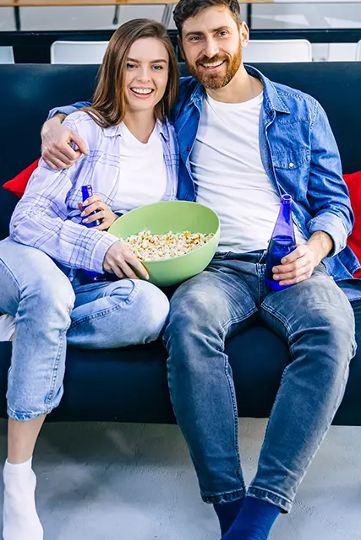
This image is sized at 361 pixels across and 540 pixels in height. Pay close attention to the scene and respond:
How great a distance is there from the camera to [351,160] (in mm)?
2432

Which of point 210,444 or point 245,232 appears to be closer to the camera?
point 210,444

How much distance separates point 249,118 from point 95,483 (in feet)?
3.23

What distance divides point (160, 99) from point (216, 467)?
0.96 meters

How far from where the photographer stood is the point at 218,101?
2.25 meters

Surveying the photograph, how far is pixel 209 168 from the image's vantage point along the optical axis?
2246mm

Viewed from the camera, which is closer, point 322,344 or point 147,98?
point 322,344

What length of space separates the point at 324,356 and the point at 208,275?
1.25 feet

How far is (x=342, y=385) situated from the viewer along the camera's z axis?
5.91 feet

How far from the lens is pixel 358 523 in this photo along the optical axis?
200 cm

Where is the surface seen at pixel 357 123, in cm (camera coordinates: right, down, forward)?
(49, -41, 242)

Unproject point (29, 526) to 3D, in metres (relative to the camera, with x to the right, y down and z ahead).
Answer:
(-0.32, 0.54, 1.89)

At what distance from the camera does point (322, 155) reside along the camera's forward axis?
87.7 inches

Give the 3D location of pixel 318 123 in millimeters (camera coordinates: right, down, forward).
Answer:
(356, -378, 2241)

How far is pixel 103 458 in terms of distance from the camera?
224cm

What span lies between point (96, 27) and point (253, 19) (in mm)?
630

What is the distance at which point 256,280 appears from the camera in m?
2.07

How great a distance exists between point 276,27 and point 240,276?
1.52 metres

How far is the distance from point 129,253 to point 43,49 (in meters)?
1.77

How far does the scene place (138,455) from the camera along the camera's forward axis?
225 cm

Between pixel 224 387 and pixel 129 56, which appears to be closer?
pixel 224 387
